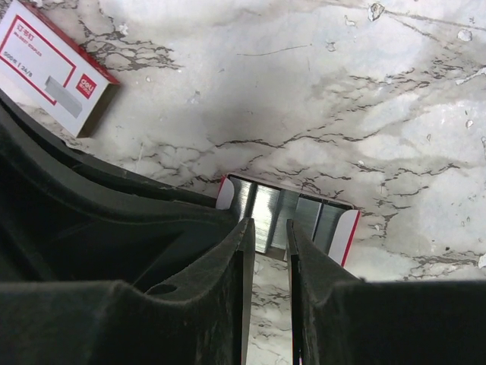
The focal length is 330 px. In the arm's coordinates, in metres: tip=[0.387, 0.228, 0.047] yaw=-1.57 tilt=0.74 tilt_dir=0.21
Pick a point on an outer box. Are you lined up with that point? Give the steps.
Outer box: pixel (34, 53)
Going straight down, the gripper lands at: (282, 214)
Error right in the image ≈ -0.137 m
Error up in the image ≈ 0.086 m
Image right, in the arm's axes = (cos(yaw), sin(yaw)) = (cos(-1.57), sin(-1.57)) = (0.001, -1.000)
Image up, in the arm's axes = (-sin(yaw), cos(yaw)) = (1.000, 0.001)
Move = error right · image right + error up · image up = -0.137 · (0.001, -1.000) + 0.086 · (1.000, 0.001) = (0.086, 0.137) m
Goal = tip + move = (0.387, 0.228) + (0.086, 0.137) = (0.473, 0.365) m
Distance to move = √(0.086² + 0.137²) = 0.162 m
Lined up (within 0.02 m)? 0.162 ≥ 0.02, so no
